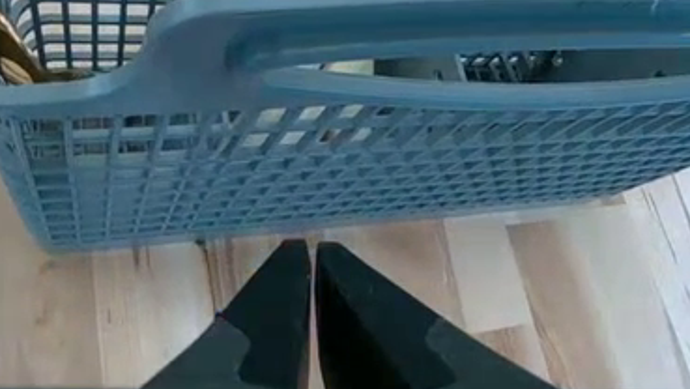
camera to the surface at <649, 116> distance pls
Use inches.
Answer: ~9.2 inches
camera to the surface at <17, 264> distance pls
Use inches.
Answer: ~9.8 inches
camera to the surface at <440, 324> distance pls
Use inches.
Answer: ~3.0 inches
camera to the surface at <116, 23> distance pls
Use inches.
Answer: ~9.3 inches
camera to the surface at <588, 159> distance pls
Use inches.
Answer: ~10.7 inches
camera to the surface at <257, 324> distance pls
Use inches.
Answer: ~2.9 inches
